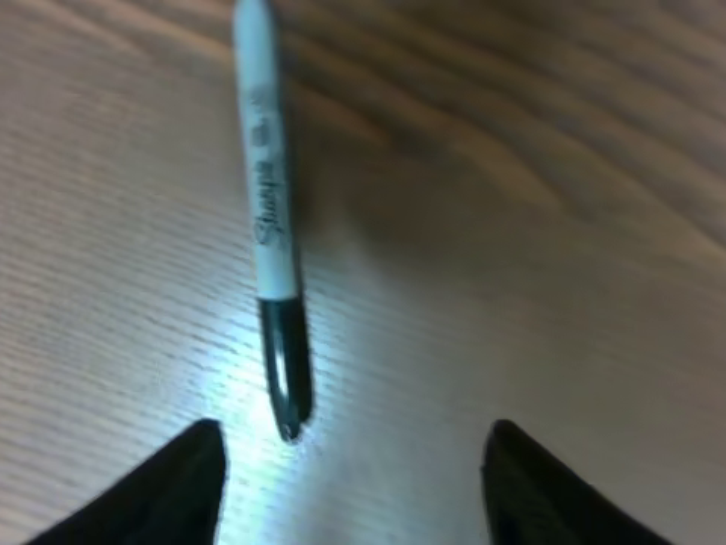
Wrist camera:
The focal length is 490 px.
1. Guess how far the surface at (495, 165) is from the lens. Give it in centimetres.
15.4 centimetres
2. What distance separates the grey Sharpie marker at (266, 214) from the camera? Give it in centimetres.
14.3 centimetres
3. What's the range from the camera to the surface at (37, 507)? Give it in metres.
0.178 metres
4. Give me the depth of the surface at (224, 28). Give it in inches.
5.6 inches
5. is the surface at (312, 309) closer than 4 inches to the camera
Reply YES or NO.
NO
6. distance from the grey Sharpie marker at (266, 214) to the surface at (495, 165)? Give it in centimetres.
7.2 centimetres
